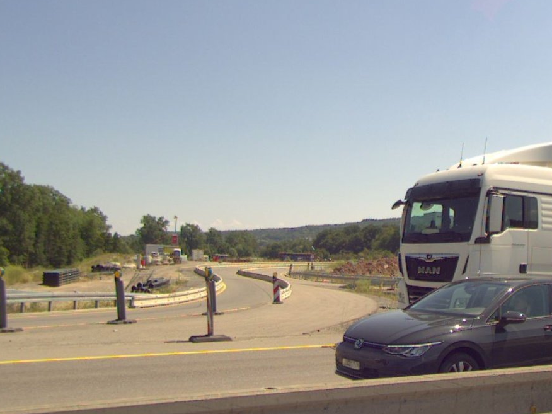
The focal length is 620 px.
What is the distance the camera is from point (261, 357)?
9.85 metres

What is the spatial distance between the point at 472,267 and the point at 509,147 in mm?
3145

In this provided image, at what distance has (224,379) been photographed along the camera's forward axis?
8041 mm

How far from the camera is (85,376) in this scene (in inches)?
322

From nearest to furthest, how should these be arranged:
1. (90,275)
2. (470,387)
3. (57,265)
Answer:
(470,387) < (57,265) < (90,275)

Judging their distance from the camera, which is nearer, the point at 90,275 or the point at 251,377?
the point at 251,377

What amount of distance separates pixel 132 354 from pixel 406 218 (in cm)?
619

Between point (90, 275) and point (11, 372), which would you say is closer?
point (11, 372)

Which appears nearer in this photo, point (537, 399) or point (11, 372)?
point (537, 399)

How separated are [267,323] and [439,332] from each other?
9.79 meters

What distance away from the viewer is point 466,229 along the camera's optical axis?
11.0 meters

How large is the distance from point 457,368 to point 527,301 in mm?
2840

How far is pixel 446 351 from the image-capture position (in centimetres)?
653

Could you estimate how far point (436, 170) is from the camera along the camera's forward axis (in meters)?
12.4

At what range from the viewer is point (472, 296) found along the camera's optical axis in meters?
8.60

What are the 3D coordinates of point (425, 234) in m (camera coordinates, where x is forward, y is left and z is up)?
(11.96, -2.94, -0.50)

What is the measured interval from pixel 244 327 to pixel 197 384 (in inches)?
272

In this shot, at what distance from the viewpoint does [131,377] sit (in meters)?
8.18

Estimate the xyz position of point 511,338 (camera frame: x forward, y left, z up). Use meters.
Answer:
(6.89, -2.75, -1.46)

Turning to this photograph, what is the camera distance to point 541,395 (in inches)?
223

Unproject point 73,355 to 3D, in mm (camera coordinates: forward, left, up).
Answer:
(10054, 3187, -2270)

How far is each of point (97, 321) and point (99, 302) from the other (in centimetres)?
1083

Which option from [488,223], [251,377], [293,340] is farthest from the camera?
[293,340]
